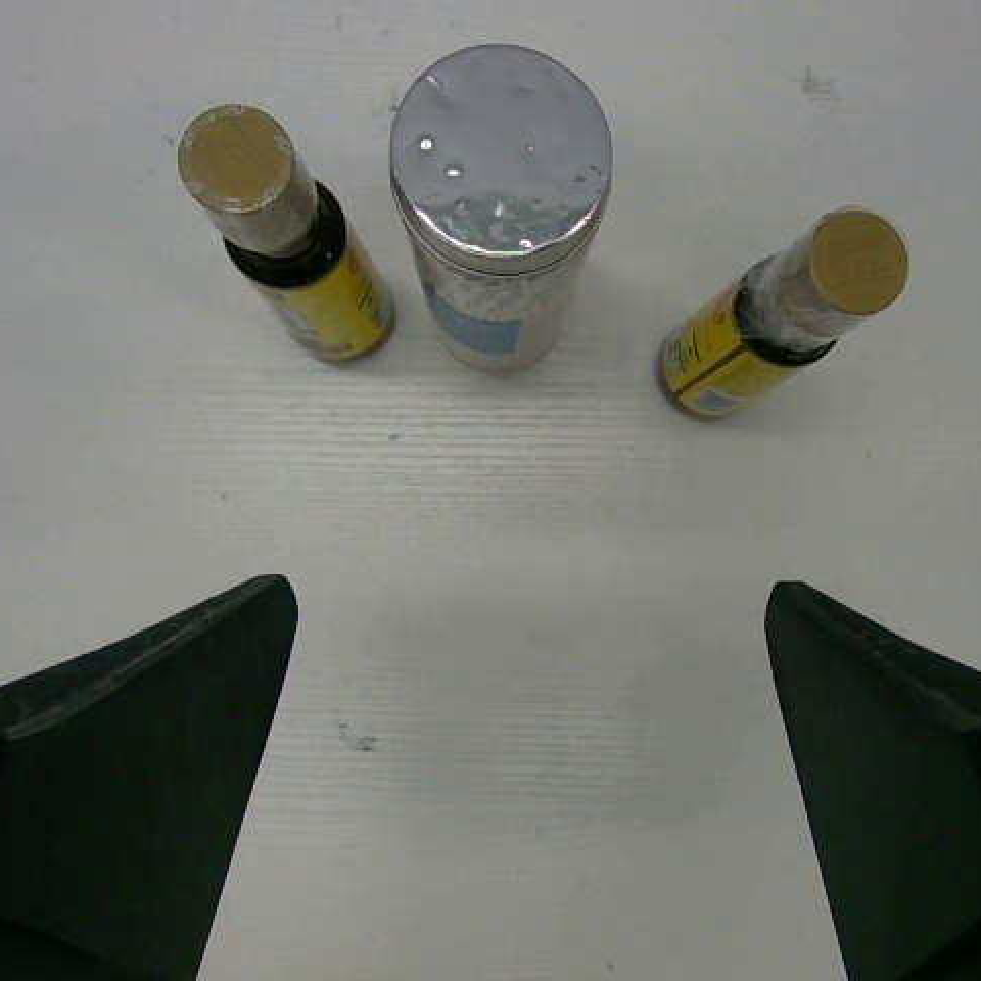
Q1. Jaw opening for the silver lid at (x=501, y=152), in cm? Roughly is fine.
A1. around 5 centimetres

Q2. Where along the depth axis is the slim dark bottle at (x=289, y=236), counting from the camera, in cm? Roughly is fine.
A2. around 21 centimetres

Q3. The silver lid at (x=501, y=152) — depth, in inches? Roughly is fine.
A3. around 8 inches

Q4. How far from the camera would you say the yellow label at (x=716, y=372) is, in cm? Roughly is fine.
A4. around 29 centimetres

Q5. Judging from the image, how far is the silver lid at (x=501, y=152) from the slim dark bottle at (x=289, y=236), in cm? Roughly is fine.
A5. around 6 centimetres

